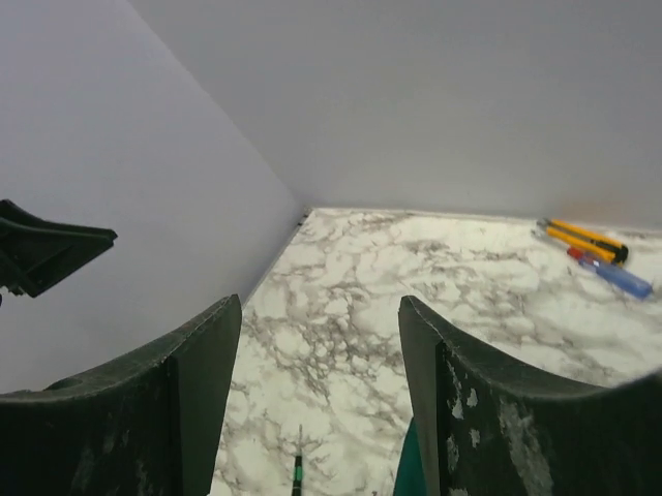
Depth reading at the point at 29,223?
approximately 447 millimetres
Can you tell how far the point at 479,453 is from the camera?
approximately 69 millimetres
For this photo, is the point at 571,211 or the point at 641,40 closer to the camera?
the point at 641,40
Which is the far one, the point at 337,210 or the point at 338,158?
the point at 337,210
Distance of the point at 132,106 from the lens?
approximately 810 millimetres
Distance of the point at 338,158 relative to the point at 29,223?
approximately 575 millimetres
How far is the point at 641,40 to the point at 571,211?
approximately 285 millimetres
